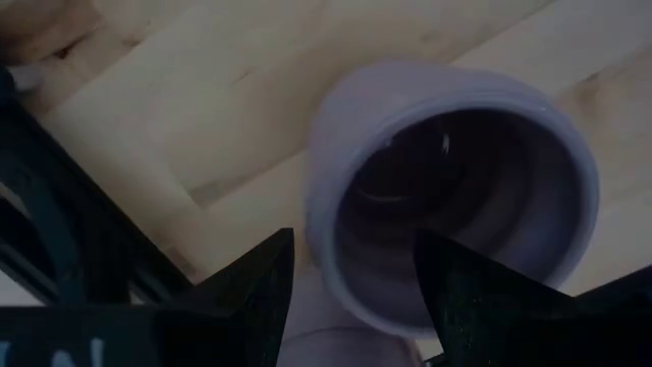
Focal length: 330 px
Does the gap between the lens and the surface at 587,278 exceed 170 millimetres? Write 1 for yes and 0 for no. 1
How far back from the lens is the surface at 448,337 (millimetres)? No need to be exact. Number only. 83
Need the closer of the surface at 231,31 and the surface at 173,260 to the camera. surface at 231,31
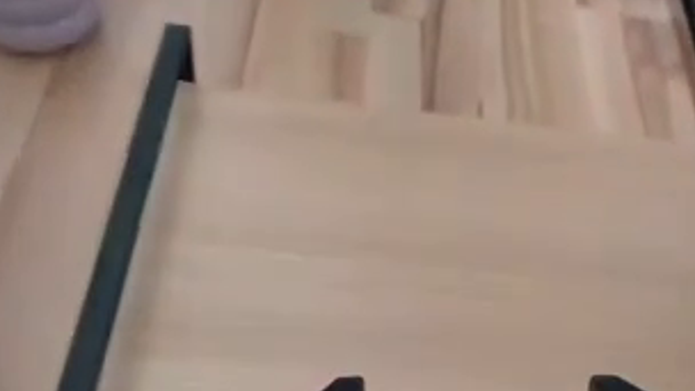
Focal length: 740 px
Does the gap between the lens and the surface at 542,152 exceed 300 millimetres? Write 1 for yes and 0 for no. 1
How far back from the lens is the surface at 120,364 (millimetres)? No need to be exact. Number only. 282
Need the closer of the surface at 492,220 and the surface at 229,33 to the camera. surface at 492,220
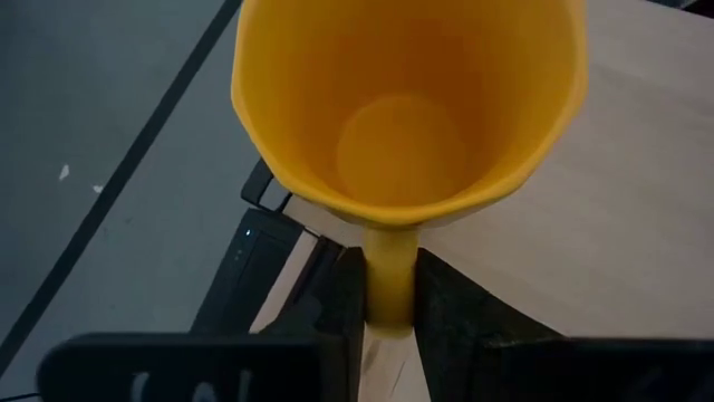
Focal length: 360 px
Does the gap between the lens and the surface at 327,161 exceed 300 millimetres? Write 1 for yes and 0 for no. 0
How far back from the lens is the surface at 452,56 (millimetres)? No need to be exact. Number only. 121
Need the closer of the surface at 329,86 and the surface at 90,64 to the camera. surface at 329,86
